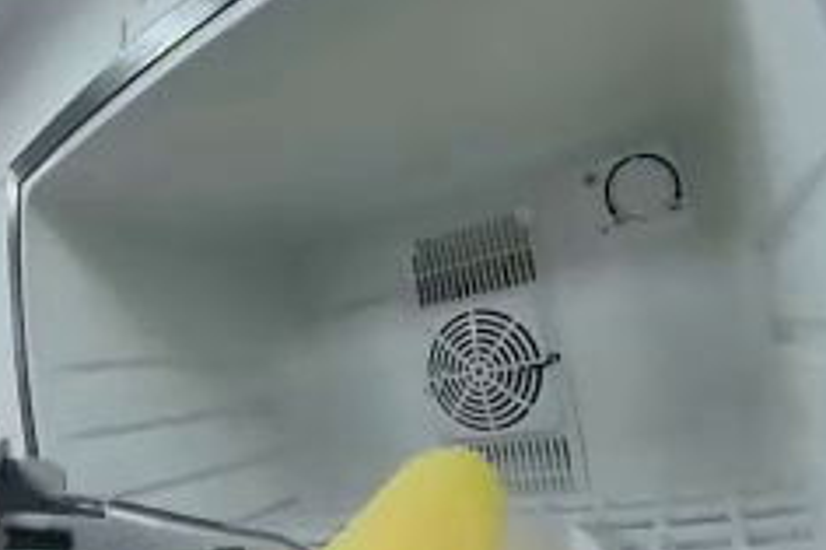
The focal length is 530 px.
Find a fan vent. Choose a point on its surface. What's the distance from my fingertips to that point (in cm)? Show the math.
Where the fingertips would meet: pixel (400, 544), depth ≈ 10.7 cm
Fan vent: pixel (491, 369), depth ≈ 33.9 cm
Ahead = object depth - fingertip depth = 33.9 - 10.7 = 23.2 cm
Right of the fingertips ≈ 4.5 cm
Down from the fingertips ≈ -0.5 cm
Total distance = √(ahead² + right² + down²) = √(23.2² + 4.5² + (-0.5)²) = 23.6 cm
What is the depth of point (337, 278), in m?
0.407
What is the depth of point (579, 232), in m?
0.320
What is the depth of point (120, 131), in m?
0.227
